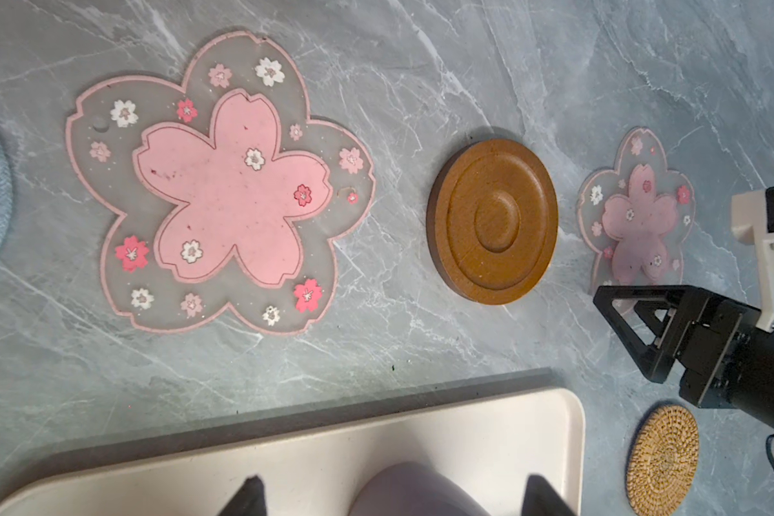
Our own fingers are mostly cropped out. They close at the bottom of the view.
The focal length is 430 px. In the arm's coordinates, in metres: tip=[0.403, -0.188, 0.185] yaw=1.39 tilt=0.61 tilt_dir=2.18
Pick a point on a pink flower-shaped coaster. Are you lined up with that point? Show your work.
Pink flower-shaped coaster: pixel (232, 183)
Spot straight below the gripper: (256, 338)
Error right in the image ~ -0.011 m
Error up in the image ~ 0.081 m
Image right, in the arm's axes = (cos(yaw), sin(yaw)) = (cos(1.39), sin(1.39)) = (0.180, 0.984)
Image up, in the arm's axes = (-sin(yaw), cos(yaw)) = (-0.984, 0.180)
Move = error right * image right + error up * image up = -0.011 * (0.180, 0.984) + 0.081 * (-0.984, 0.180) = (-0.082, 0.004) m
Target = tip + move = (0.403, -0.188) + (-0.082, 0.004) = (0.321, -0.184) m
Distance to move = sqrt((-0.082)**2 + 0.004**2) = 0.082 m
Lined up (within 0.02 m)? 0.082 >= 0.02, so no
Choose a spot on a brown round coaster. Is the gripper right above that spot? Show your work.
Brown round coaster: pixel (495, 199)
Spot straight below the gripper: (256, 338)
Error right in the image ~ 0.164 m
Error up in the image ~ 0.079 m
Image right, in the arm's axes = (cos(yaw), sin(yaw)) = (cos(1.39), sin(1.39)) = (0.180, 0.984)
Image up, in the arm's axes = (-sin(yaw), cos(yaw)) = (-0.984, 0.180)
Move = error right * image right + error up * image up = 0.164 * (0.180, 0.984) + 0.079 * (-0.984, 0.180) = (-0.048, 0.176) m
Target = tip + move = (0.403, -0.188) + (-0.048, 0.176) = (0.355, -0.012) m
Distance to move = sqrt((-0.048)**2 + 0.176**2) = 0.182 m
Lined up (within 0.02 m)? 0.182 >= 0.02, so no
